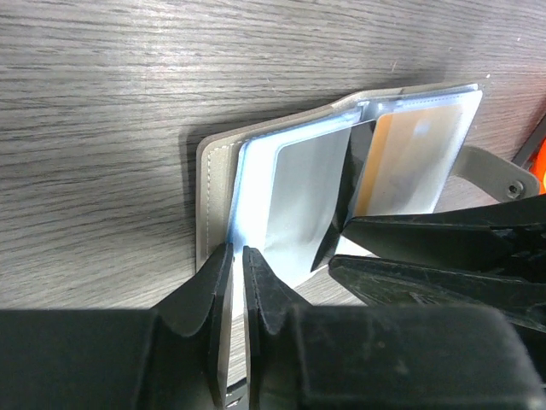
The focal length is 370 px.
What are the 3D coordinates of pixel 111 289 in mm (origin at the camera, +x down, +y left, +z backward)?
(30, 58, -127)

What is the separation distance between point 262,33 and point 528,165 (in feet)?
1.112

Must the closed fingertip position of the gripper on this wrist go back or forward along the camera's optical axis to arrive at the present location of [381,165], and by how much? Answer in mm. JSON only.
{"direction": "forward", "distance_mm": 32}

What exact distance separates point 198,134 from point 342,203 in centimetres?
8.5

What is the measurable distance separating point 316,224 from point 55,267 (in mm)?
108

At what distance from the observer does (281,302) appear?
8.7 cm

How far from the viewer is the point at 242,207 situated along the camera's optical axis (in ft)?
0.448

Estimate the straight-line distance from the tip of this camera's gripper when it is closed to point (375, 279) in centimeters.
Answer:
6.4

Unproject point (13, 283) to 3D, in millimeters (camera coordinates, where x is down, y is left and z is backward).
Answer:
(23, 76, -102)

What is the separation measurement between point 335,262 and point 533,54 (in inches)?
8.32

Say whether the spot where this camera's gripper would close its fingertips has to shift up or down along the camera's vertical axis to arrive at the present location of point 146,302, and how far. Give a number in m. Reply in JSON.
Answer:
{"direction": "down", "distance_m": 0.020}

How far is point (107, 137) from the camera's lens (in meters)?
0.099

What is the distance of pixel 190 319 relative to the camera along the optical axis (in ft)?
0.244

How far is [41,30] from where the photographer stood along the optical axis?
0.077 m

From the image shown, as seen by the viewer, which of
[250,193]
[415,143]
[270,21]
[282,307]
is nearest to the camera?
[282,307]

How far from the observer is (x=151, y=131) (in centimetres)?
10.7

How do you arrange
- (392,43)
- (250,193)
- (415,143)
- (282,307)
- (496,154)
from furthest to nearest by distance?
(496,154)
(415,143)
(392,43)
(250,193)
(282,307)

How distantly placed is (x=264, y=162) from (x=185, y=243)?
0.043 metres

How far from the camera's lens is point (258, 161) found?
129mm

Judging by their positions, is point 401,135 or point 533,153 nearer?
point 401,135

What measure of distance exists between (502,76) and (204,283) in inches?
9.67

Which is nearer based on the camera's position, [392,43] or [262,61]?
[262,61]

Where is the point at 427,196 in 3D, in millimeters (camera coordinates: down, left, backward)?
(-5, -92, -227)

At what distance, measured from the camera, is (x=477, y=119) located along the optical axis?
0.839 feet

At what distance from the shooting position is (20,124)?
83 millimetres

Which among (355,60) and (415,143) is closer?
(355,60)

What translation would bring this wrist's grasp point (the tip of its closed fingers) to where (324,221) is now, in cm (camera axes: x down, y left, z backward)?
(-1.1, -4.0, -2.8)
